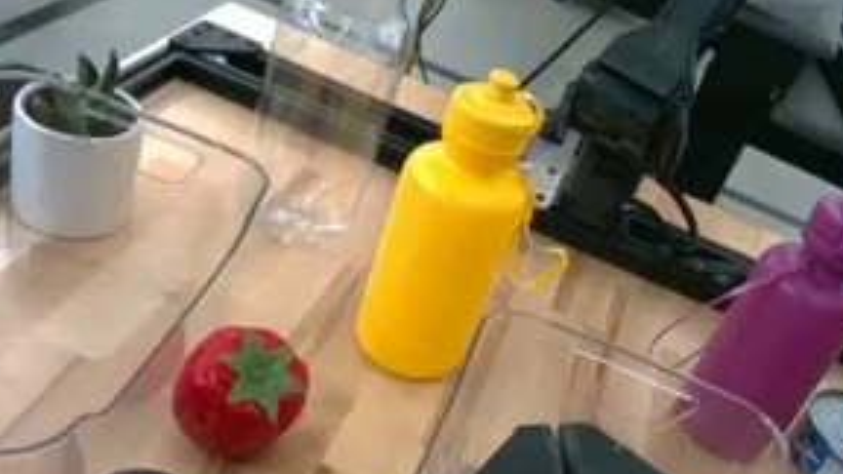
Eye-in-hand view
Compared with the cap near column 496, row 118, does the red strawberry near column 241, row 390 have more room between it and the photo's bottom edge?
no

With the camera turned upside down around its lens axis, which side of the cap near column 496, row 118 would the red strawberry near column 241, row 390 be on, left or right?
right

One statement says the red strawberry near column 241, row 390 is right of the image centre; another says it is left. Which should be rejected, the first or the second?
the first

Treating the image as a 2D array with row 0 at the bottom, is the cap near column 496, row 118 in a higher-numbered row than the red strawberry near column 241, row 390?
yes

